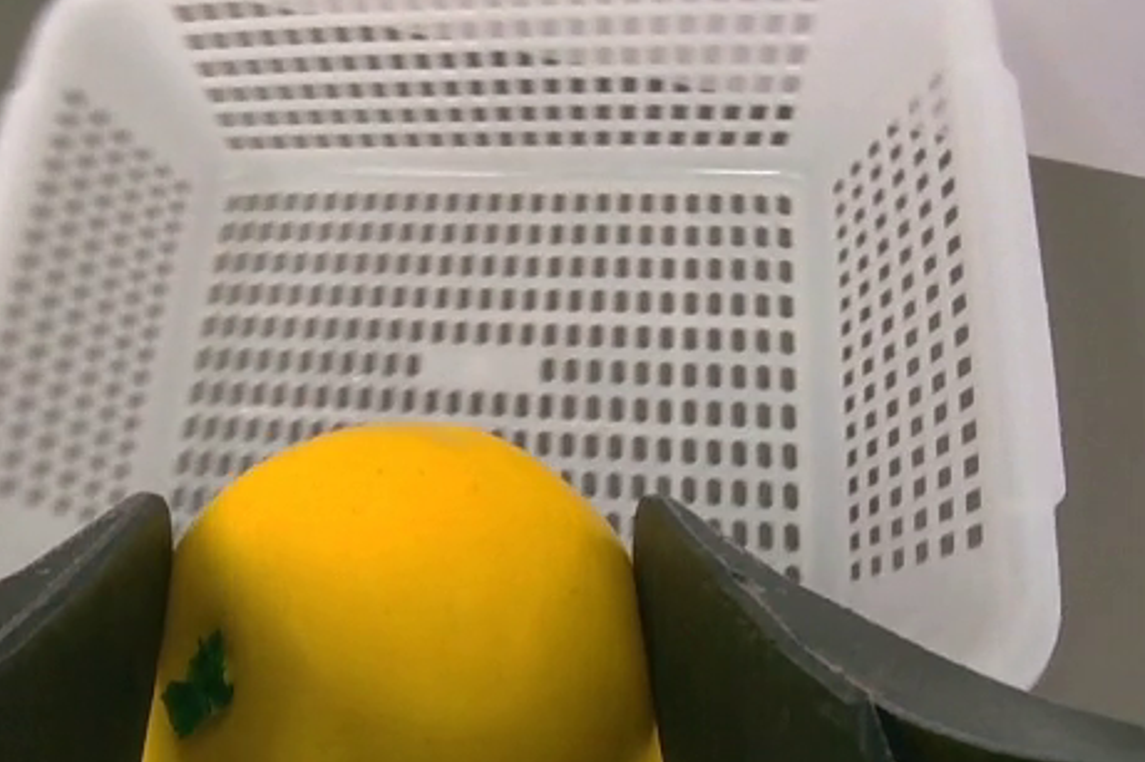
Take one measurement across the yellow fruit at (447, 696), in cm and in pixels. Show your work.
Physical size ≈ 6.6 cm
Opposite edges: (163, 653), (654, 728)
Size in the image = √((654 - 163)² + (728 - 653)²) = 497 px
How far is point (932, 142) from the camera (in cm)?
32.4
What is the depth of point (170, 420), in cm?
42.1
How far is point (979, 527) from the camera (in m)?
0.276
